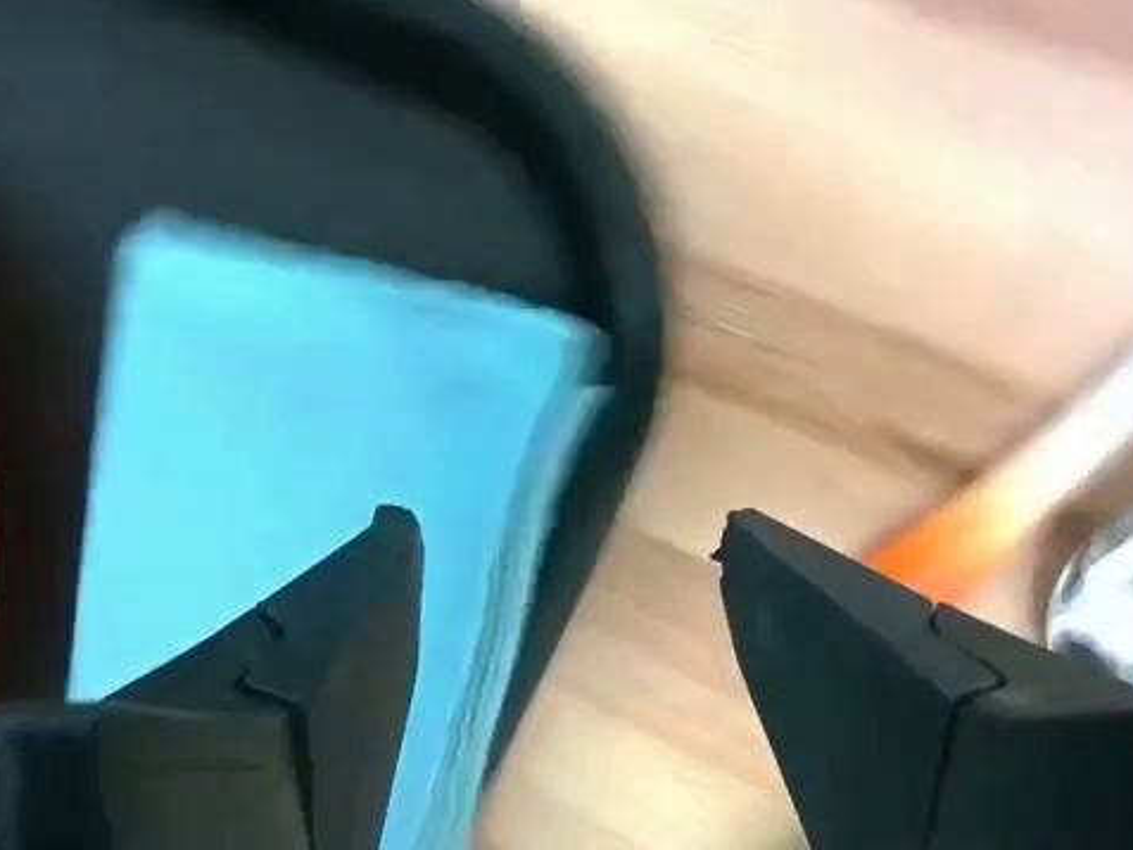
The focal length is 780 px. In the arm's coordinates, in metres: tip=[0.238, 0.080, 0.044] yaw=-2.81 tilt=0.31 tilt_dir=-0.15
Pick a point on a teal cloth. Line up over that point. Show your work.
Teal cloth: pixel (333, 385)
Going straight down, the gripper lands at: (645, 448)
Offset right in the image: about -0.070 m
Offset up in the image: about 0.010 m
Image right, in the arm's axes = (cos(yaw), sin(yaw)) = (cos(-2.81), sin(-2.81)) = (-0.946, -0.326)
Image up, in the arm's axes = (-sin(yaw), cos(yaw)) = (0.326, -0.946)
Move = offset right * image right + offset up * image up = -0.070 * (-0.946, -0.326) + 0.010 * (0.326, -0.946) = (0.069, 0.013) m
New position = tip + move = (0.238, 0.080) + (0.069, 0.013) = (0.307, 0.093) m
Length of the move = sqrt(0.069^2 + 0.013^2) = 0.070 m
Lined up before moving (within 0.02 m)? 0.070 >= 0.02, so no
